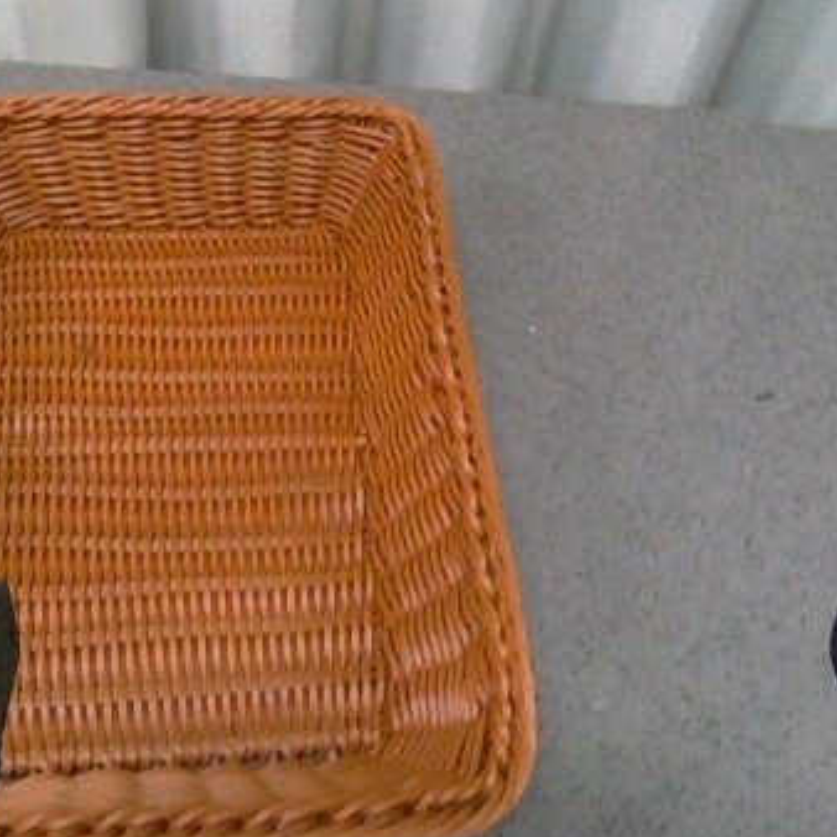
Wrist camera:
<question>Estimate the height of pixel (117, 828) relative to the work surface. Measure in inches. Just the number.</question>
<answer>2.5</answer>
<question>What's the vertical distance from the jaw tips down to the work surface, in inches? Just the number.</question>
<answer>10.2</answer>
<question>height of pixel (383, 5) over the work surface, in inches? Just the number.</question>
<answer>1.5</answer>
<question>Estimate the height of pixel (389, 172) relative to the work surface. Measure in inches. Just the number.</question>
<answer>2.2</answer>
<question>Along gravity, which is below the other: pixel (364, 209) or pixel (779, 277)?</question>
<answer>pixel (779, 277)</answer>
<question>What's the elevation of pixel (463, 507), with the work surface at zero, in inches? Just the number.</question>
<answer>2.6</answer>
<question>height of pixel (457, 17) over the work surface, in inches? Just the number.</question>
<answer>1.7</answer>
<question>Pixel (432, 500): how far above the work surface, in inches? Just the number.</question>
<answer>1.8</answer>
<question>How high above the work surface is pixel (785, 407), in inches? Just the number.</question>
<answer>0.0</answer>
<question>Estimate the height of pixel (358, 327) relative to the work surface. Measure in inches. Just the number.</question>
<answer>0.7</answer>
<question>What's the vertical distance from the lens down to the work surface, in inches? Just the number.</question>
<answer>13.8</answer>
